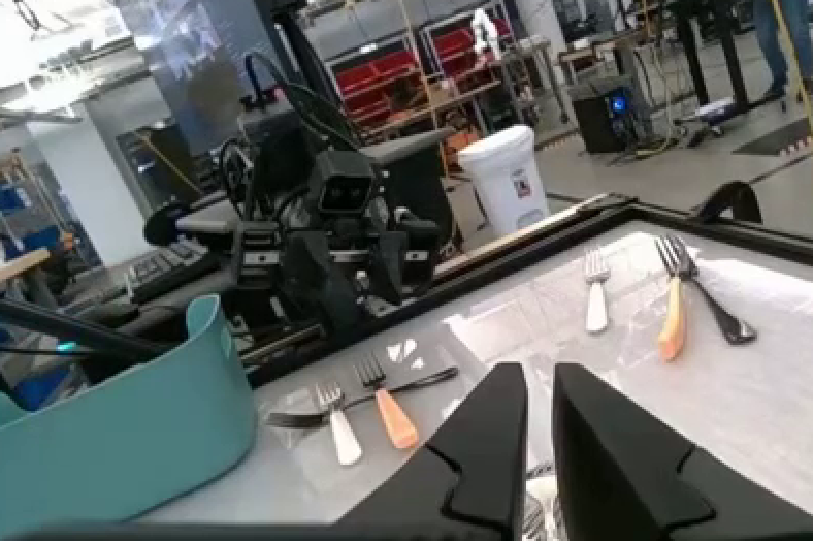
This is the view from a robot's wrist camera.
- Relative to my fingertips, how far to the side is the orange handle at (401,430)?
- Left 2.6 inches
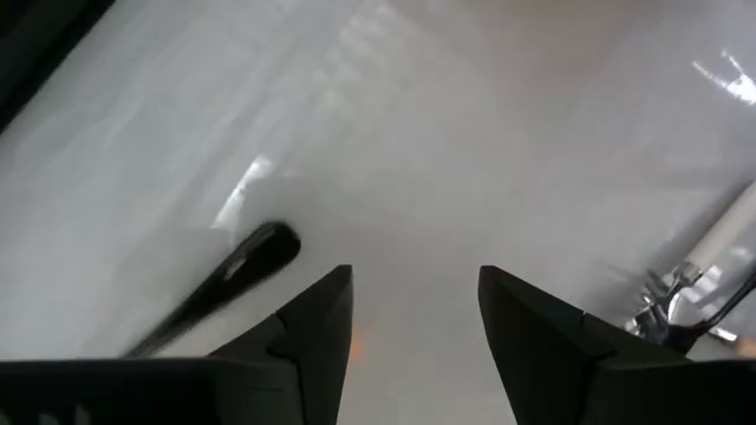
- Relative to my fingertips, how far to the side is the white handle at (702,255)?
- Right 7.2 inches
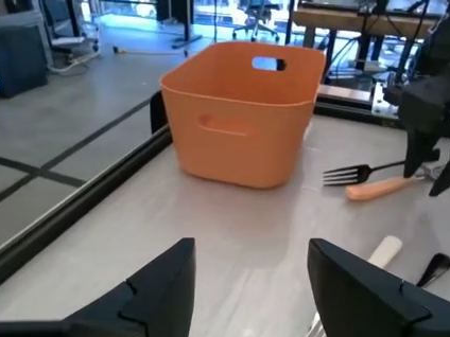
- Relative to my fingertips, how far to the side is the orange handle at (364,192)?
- Right 6.7 inches
